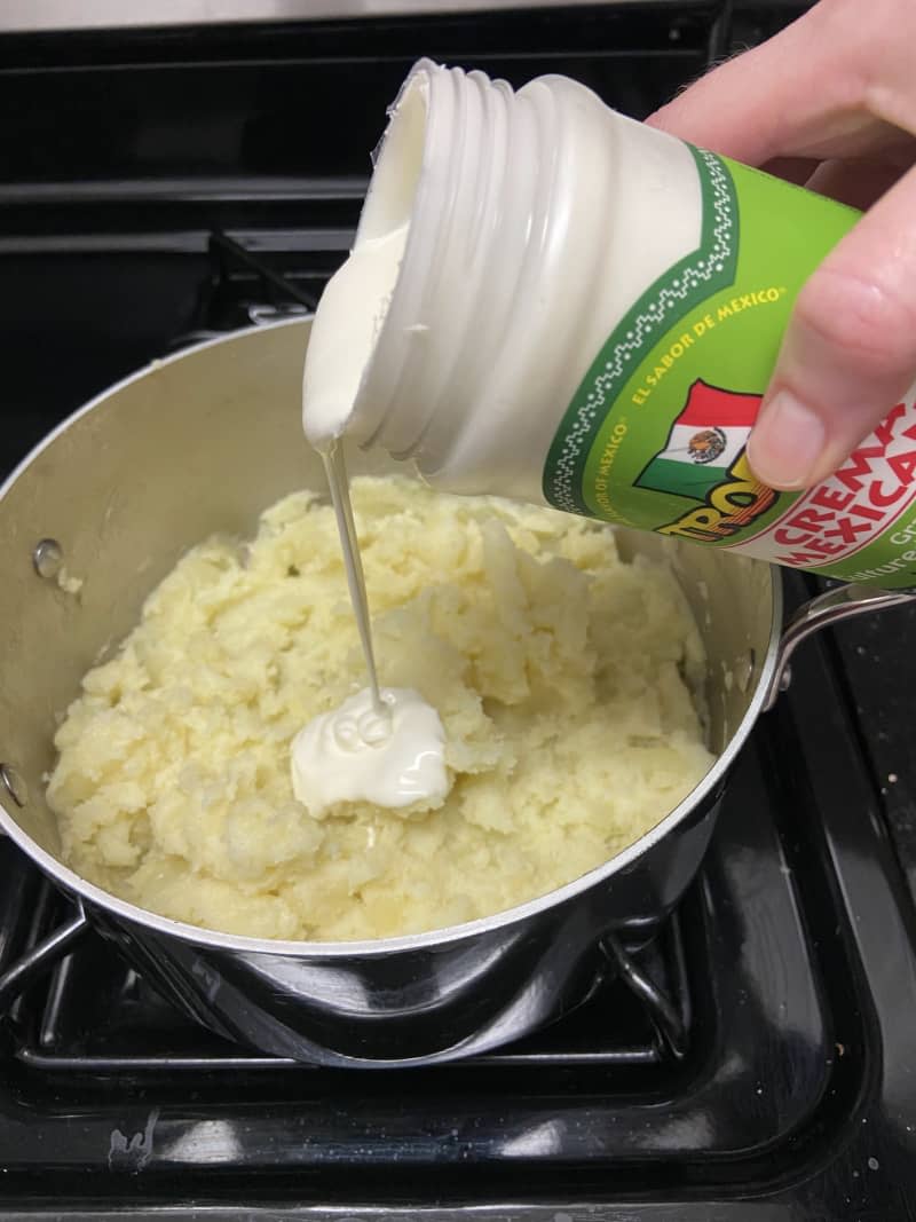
Prompt: Looking at this photo, is the white plastic bottle body at pixel <511, 268> or the cream stream at pixel <369, 718> farther from where the picture was taken?
Response: the cream stream

Prompt: What depth does the camera see the bottle neck at pixel <453, 252> at?
Response: approximately 25.2cm

Prompt: Of the two, the white cream at pixel <348, 332> and the mashed potato at pixel <444, 631>, which one is farther back?
Response: the mashed potato

Prompt: Tell me if the surface at <48, 583> is farther away than the surface at <744, 99>. Reply YES or NO.
Response: YES

Prompt: Check whether the distance from the camera to the dollop of cream at pixel <371, 754> exceeds 65cm. Reply YES or NO.
Response: NO

Prompt: What's the camera depth reading for the surface at <322, 119>?
Response: approximately 42.7cm

Prompt: The white plastic bottle body at pixel <511, 268> from the cream stream at pixel <369, 718>, distance?
Response: approximately 14.5cm

Prompt: Tell me if the surface at <261, 775> is nearer to the camera than 30cm. Reply YES or NO.
Response: NO

